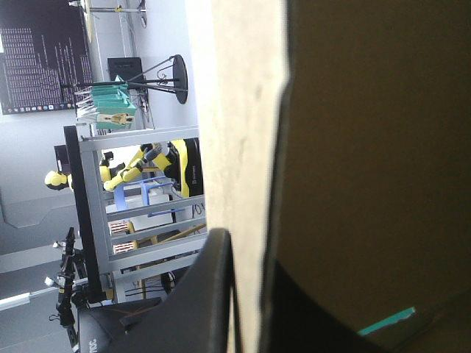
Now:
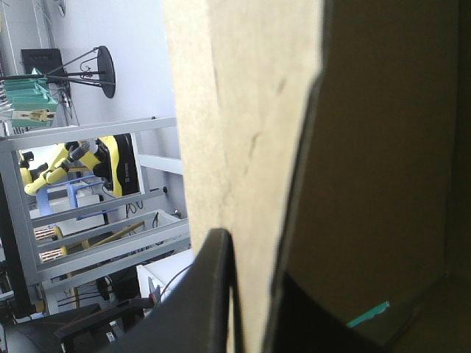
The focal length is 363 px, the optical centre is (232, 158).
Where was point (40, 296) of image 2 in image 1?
[110, 285]
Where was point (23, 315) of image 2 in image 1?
[95, 301]
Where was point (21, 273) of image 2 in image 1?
[96, 262]
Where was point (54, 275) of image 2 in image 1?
[123, 266]
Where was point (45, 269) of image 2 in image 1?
[116, 260]
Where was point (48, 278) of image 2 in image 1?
[118, 268]
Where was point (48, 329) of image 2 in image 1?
[115, 316]
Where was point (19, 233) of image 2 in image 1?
[96, 225]
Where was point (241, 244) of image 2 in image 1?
moved
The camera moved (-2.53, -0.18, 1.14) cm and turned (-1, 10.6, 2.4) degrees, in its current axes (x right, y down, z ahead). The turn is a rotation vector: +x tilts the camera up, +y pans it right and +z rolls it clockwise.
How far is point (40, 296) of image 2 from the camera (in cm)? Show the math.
Same point in image 1: (110, 285)
Lens distortion: small
Corrected for the turn = (110, 285) rotated by (1, -10.6, -2.4) degrees = (36, 295)
Parallax in x = 36 - 40 = -4 px, too small to triangulate
Depth ~ 207.2 cm
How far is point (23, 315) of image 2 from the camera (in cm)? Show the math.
Same point in image 1: (95, 301)
Lens distortion: small
Corrected for the turn = (95, 301) rotated by (1, -10.6, -2.4) degrees = (20, 314)
Parallax in x = 20 - 23 = -3 px, too small to triangulate
Depth ~ 198.8 cm
